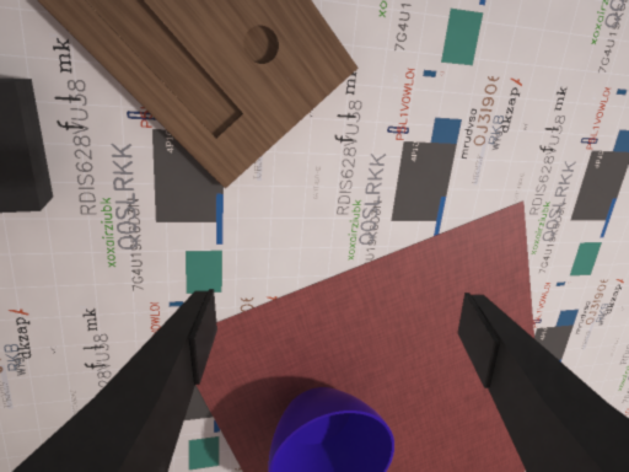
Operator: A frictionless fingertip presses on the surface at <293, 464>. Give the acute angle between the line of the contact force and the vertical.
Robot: 64°
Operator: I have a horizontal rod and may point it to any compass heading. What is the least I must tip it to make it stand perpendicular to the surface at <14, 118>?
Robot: 89°
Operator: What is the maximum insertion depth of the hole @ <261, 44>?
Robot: 0.007 metres
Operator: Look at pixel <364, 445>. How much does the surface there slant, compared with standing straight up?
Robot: 24°
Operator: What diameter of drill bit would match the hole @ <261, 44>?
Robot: 0.022 metres
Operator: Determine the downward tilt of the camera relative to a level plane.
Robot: 63°
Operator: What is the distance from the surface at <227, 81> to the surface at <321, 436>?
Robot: 0.315 metres
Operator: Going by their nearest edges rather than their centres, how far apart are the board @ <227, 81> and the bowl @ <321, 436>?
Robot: 0.180 metres
